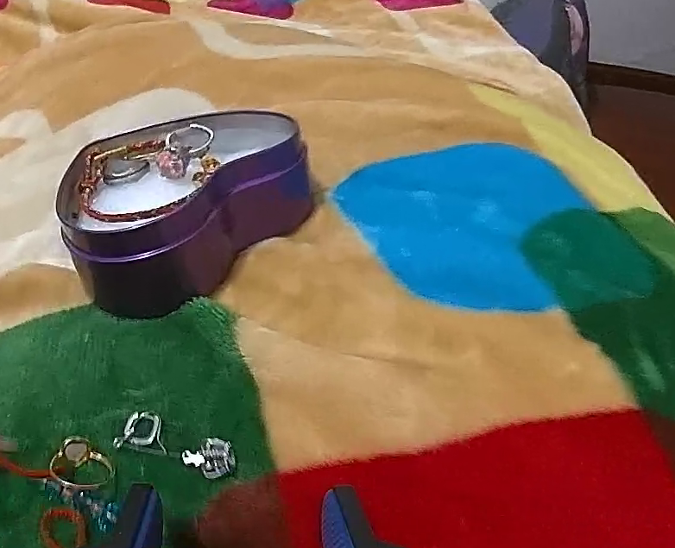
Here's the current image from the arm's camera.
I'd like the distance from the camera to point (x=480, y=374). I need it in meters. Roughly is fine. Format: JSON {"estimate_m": 0.14}
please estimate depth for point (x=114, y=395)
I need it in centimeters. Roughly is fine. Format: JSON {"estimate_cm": 15}
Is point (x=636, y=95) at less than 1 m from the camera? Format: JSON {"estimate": false}
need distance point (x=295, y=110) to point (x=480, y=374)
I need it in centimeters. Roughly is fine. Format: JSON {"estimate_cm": 18}
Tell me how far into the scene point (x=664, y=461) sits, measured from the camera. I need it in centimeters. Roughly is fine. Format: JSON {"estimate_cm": 12}
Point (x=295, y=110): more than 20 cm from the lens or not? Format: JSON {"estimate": true}
